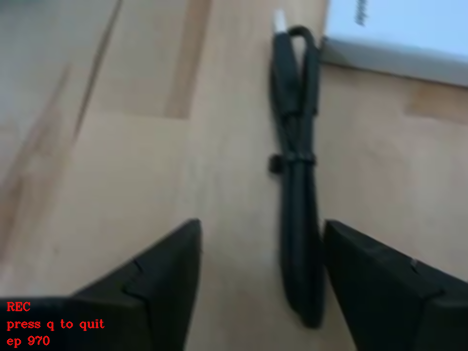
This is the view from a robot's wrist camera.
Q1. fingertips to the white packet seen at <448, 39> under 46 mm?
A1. no

